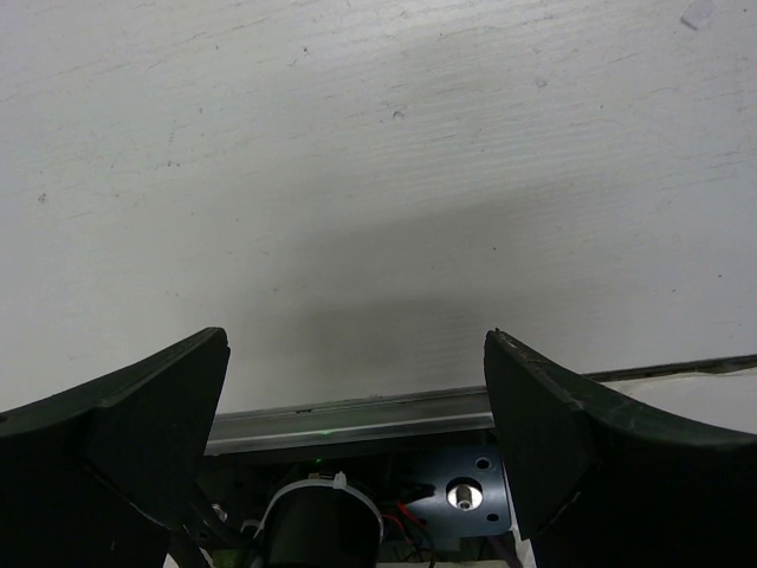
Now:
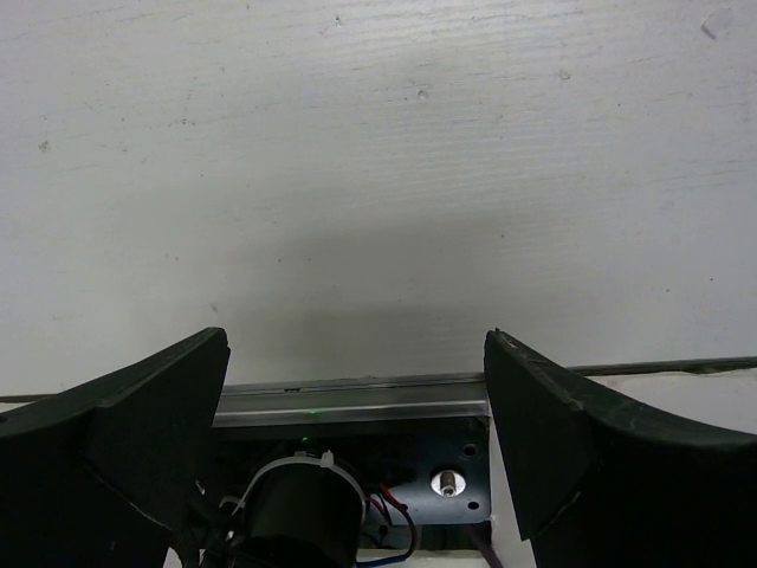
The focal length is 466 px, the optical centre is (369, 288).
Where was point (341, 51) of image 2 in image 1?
[312, 81]
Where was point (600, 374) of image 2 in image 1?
[615, 378]
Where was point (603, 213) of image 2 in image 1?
[597, 217]
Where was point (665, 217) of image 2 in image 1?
[663, 216]
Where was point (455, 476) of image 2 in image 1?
[471, 489]
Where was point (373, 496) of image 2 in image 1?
[390, 514]
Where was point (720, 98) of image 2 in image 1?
[709, 90]
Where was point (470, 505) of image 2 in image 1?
[489, 518]
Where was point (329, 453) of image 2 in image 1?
[341, 474]
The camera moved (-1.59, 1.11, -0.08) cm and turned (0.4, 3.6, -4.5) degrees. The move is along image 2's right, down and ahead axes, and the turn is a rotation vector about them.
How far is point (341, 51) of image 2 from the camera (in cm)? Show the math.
In image 1: (312, 81)
Lens distortion: small
Without the rotation = (312, 81) rotated by (-0.4, -3.6, 4.5) degrees = (299, 78)
Shift in x = 299 - 341 = -42 px
Pixels from centre = 299 - 369 = -70 px
Depth = (focal length * move right - pixels from centre * move ahead) / shift = (466 * (-1.59) - (-70) * (-0.08)) / (-42) = (-740.94 - 5.6) / (-42) = -746.54 / (-42) = 17.8 cm
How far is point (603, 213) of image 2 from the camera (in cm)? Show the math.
In image 1: (597, 217)
Lens distortion: small
Without the rotation = (597, 217) rotated by (-0.4, -3.6, 4.5) degrees = (566, 239)
Shift in x = 566 - 603 = -37 px
Pixels from centre = 566 - 369 = 197 px
Depth = (focal length * move right - pixels from centre * move ahead) / shift = (466 * (-1.59) - 197 * (-0.08)) / (-37) = (-740.94 - (-15.76)) / (-37) = -725.18 / (-37) = 19.6 cm
